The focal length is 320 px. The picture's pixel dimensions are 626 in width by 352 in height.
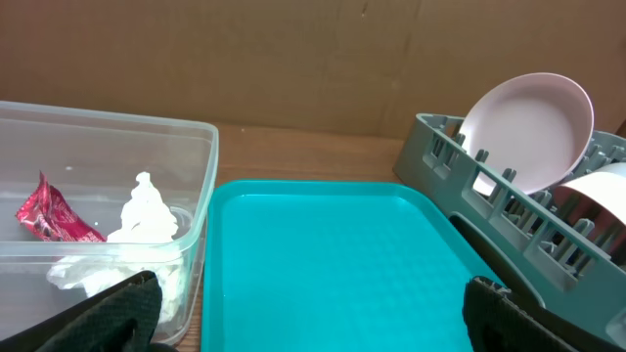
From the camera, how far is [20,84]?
0.505 meters

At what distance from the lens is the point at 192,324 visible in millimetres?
253

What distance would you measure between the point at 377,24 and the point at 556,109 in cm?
30.4

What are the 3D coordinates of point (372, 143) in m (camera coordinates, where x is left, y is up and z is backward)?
(-0.117, 0.068, -0.635)

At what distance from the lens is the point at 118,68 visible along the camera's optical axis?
0.516m

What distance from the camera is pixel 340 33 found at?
0.546 metres

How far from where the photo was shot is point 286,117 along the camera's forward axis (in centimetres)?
61.1

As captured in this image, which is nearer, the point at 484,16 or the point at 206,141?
the point at 206,141

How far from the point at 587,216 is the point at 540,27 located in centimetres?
43.5

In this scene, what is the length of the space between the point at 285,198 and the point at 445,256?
208 mm

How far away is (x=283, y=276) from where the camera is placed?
1.014ft

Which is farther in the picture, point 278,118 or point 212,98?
point 278,118

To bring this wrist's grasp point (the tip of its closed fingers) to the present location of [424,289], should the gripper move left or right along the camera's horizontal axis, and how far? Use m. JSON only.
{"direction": "right", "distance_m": 0.116}

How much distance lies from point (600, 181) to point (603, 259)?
0.155 m

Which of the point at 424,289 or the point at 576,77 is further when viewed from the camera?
the point at 576,77

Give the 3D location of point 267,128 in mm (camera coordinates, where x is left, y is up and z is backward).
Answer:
(88, 92, -605)

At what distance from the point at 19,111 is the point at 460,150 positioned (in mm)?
476

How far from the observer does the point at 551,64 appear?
655mm

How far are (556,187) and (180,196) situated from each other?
46.2 centimetres

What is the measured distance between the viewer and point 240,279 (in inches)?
11.68

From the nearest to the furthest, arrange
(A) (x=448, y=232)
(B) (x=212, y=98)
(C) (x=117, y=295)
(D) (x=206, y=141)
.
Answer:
(C) (x=117, y=295) → (D) (x=206, y=141) → (A) (x=448, y=232) → (B) (x=212, y=98)

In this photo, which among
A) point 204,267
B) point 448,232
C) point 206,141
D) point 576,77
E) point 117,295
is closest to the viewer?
point 117,295

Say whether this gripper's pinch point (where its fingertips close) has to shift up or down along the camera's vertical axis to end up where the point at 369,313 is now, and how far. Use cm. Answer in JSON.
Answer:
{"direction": "down", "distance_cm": 9.1}

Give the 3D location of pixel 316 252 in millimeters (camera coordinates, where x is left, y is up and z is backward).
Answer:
(-3, -82, -345)

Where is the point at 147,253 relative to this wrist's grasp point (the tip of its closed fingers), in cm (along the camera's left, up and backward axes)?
(9.4, -1.0, -8.5)

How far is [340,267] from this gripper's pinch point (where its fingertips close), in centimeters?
24.7

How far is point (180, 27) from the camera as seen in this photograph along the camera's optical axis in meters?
0.500
